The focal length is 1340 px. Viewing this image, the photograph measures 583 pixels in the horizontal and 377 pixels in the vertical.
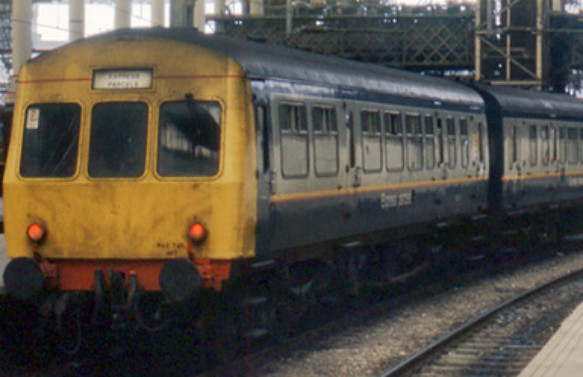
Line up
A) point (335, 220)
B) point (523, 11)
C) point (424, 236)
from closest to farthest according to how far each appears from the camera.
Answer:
point (335, 220)
point (424, 236)
point (523, 11)

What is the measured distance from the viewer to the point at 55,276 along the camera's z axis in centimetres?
1214

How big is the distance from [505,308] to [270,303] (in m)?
4.34

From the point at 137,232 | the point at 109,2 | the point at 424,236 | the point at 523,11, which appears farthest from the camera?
the point at 109,2

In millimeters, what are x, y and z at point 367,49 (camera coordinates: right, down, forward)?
(2304, -4241, 40765)

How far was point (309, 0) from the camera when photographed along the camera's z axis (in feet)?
139

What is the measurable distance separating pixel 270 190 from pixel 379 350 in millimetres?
2410

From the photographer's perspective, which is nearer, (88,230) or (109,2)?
(88,230)

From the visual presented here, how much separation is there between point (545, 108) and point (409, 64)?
51.7ft

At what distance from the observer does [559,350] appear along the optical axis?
11722mm

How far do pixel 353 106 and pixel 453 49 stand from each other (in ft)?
81.9

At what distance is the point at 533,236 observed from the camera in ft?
85.8

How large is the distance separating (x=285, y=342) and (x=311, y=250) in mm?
988

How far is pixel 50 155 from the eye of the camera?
1241 centimetres

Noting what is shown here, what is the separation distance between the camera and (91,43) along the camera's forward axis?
12517 millimetres

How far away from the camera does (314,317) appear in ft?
54.8

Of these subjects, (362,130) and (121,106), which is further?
(362,130)

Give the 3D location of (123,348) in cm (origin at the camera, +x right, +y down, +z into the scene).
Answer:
(-173, 166, 1398)

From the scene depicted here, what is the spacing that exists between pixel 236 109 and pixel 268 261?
162 centimetres

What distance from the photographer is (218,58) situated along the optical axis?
39.0 feet

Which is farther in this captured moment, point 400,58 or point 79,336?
point 400,58

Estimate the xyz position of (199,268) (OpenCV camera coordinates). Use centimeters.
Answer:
(-79, 69, 1163)

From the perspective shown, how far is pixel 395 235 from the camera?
56.3 feet
